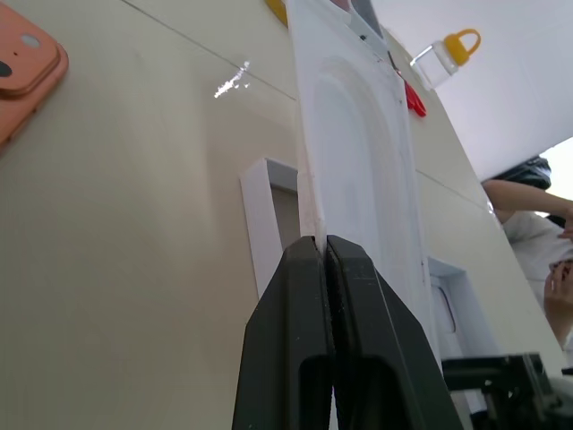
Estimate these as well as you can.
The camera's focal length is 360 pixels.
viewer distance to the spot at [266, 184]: 7.1in
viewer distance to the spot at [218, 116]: 8.1in
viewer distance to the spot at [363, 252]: 3.2in
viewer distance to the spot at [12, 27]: 5.0in
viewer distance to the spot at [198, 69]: 8.4in
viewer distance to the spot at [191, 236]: 6.1in
